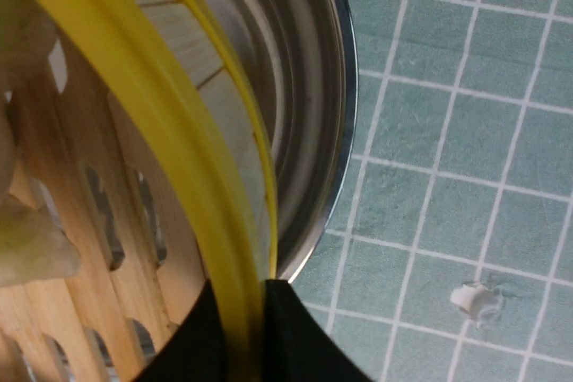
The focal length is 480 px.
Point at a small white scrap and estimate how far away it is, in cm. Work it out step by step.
Location: (479, 301)
Edges: (462, 285), (497, 318)
Span in pixels = √((497 - 462)² + (318 - 285)²) = 48 px
Physical span ≈ 2.9 cm
Distance from the camera = focal length · physical span / span in pixels = 480 · 2.9 / 48 = 29.0 cm
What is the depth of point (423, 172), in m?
0.280
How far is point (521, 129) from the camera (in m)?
0.271
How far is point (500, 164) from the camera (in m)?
0.274
